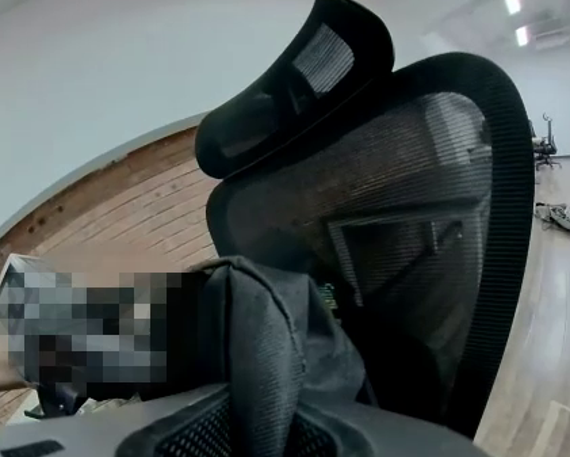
Q1. Which is farther from the spot the photo was taken from, the point at (x=423, y=289) or the point at (x=329, y=193)?
A1. the point at (x=329, y=193)

Q2. Tell me how far into the scene the point at (x=104, y=231) sits, measured from the camera. Give it in cm.
A2. 70 centimetres

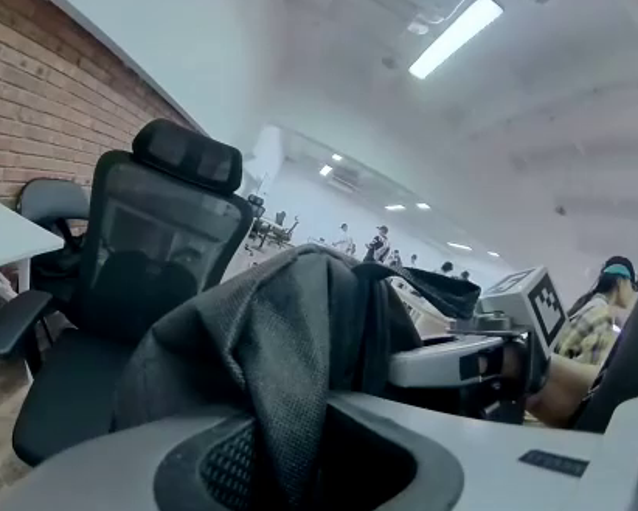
Q3. Which is farther from the spot the photo was taken from, the point at (x=360, y=75) or the point at (x=306, y=353)?
A3. the point at (x=360, y=75)

Q4. Tell me how far into the scene the point at (x=314, y=348) sits, measured from the camera. Give it in cm.
A4. 10 centimetres

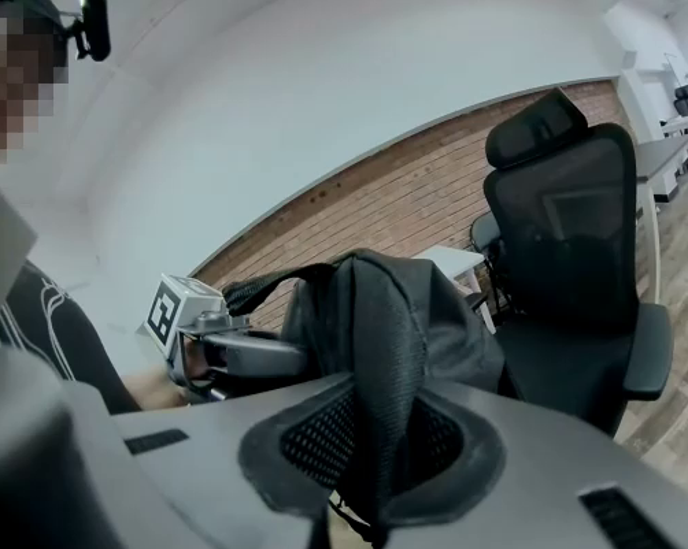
Q5. Which is farther from the spot the photo was taken from, the point at (x=392, y=366) or the point at (x=425, y=247)?
A5. the point at (x=425, y=247)

Q6. Tell me how far into the scene the point at (x=403, y=410) sits, measured from the camera. Give it in cm.
A6. 8 centimetres

